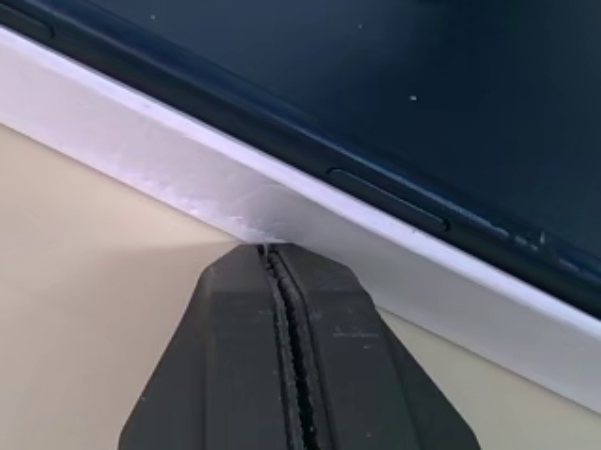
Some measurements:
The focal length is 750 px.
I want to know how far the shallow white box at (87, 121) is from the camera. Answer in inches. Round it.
3 in

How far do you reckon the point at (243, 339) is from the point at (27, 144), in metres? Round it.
0.05 m

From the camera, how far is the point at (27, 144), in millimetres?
98 mm

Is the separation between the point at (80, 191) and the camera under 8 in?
Yes

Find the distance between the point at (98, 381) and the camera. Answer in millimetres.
92 mm

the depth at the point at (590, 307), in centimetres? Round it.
10 cm

